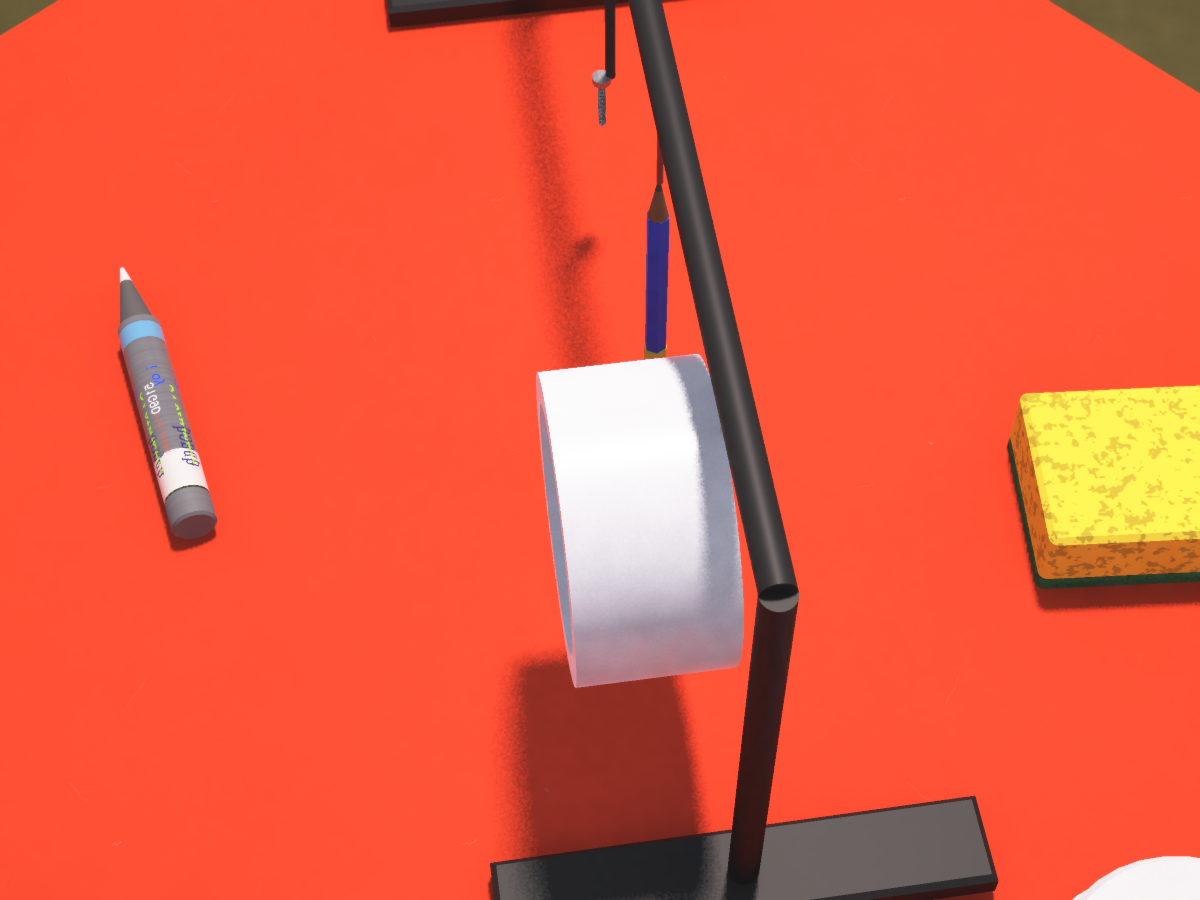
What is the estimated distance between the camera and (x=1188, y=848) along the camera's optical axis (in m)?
0.648

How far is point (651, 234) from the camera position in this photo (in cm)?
64.4

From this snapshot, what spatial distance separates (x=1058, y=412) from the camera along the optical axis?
0.708 meters

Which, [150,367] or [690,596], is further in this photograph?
[150,367]

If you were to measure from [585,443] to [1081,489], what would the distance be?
221 millimetres

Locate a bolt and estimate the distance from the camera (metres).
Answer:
[601,83], 0.737 metres

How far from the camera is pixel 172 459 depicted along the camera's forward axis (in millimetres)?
719

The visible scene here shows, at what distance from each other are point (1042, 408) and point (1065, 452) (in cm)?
2.0

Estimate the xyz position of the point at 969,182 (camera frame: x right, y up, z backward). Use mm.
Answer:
(152, 110, -813)

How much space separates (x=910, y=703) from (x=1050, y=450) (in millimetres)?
103

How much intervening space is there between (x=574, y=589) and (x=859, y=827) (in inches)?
6.13

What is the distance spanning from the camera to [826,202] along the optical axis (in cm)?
80.8

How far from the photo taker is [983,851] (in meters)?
0.635

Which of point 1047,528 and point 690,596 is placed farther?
point 1047,528

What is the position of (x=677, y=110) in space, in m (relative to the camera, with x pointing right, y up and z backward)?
(0.023, 0.099, -0.576)

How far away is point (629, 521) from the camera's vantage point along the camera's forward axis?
544 mm

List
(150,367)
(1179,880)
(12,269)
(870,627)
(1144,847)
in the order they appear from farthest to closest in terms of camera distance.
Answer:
(12,269), (150,367), (870,627), (1144,847), (1179,880)

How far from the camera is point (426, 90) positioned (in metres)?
0.846
